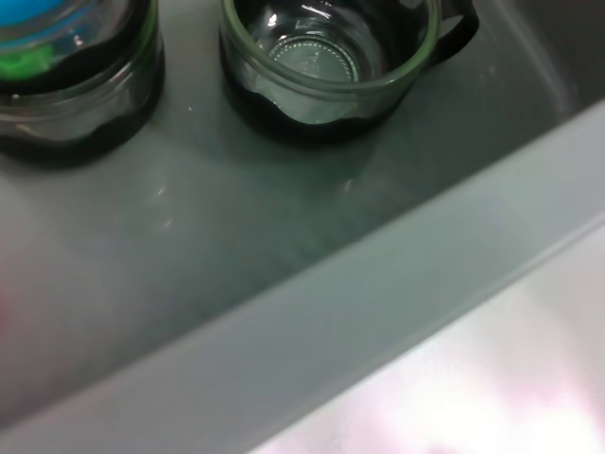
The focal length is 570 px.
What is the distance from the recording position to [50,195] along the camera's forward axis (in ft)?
0.696

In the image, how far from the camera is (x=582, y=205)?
0.058 metres

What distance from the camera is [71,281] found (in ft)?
0.667

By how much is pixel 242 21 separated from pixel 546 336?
0.166 meters

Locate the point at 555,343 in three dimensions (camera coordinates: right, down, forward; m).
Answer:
(0.098, 0.043, 0.219)

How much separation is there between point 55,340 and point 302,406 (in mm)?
172

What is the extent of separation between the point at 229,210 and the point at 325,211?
3.7 cm

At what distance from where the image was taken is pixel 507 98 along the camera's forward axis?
25.2 centimetres

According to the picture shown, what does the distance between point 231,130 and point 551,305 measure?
0.467 feet

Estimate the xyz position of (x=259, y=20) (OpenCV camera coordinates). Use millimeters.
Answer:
(-15, -84, 231)

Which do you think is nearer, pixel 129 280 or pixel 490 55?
pixel 129 280

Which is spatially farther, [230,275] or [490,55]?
[490,55]

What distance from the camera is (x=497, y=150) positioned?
0.243m

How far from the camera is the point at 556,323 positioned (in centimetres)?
22.2

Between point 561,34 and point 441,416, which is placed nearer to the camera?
point 441,416

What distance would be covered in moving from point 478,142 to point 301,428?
0.137 metres

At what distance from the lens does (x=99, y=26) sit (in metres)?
0.157

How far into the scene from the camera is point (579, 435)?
209mm

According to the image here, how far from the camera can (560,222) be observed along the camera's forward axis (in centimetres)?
5.7

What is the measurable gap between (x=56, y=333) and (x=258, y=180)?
0.091m

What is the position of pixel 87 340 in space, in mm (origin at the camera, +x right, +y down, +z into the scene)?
(-71, 37, 198)
